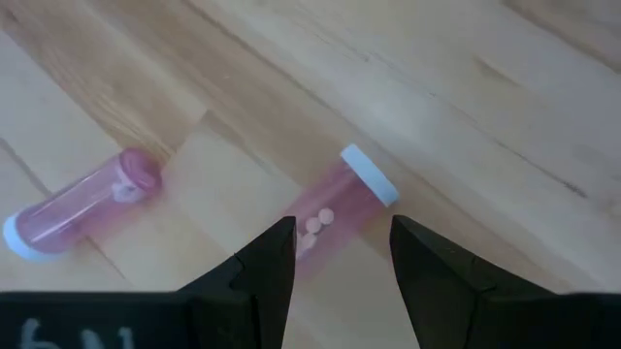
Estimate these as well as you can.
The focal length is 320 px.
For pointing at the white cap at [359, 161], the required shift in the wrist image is up.
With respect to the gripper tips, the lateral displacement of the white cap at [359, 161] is 0.7 cm to the right.
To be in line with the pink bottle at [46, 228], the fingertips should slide 13.2 cm to the left.
